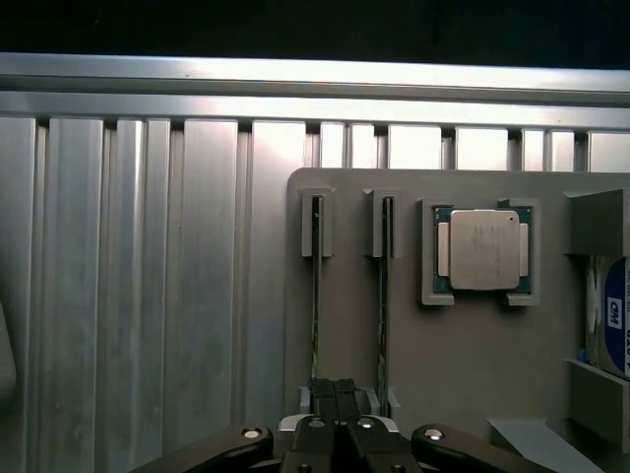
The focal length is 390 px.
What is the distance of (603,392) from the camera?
192mm

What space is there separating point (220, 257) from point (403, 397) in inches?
5.17

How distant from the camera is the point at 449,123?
0.229 metres

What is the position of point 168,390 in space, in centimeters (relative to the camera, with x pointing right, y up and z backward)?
(-8.5, -8.8, -22.6)

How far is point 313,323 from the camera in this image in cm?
20.9

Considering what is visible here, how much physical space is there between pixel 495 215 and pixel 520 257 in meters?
0.027

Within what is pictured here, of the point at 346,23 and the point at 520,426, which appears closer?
the point at 520,426

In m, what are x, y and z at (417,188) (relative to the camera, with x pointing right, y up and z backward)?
(0.059, 0.030, -0.220)

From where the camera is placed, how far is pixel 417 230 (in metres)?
0.217

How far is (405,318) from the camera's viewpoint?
217 mm

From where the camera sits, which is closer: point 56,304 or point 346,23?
point 56,304

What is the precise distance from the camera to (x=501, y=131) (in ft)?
0.753

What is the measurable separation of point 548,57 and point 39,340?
51.82 inches

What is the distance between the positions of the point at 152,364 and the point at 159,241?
7.2cm

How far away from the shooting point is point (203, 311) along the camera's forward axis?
0.227 m

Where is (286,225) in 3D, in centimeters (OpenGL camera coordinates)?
(-1.6, 0.9, -22.4)

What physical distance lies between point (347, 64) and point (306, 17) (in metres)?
0.987

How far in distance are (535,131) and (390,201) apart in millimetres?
108

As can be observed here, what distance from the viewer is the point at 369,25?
1070 millimetres

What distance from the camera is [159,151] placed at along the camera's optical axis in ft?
0.752

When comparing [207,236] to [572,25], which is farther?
[572,25]
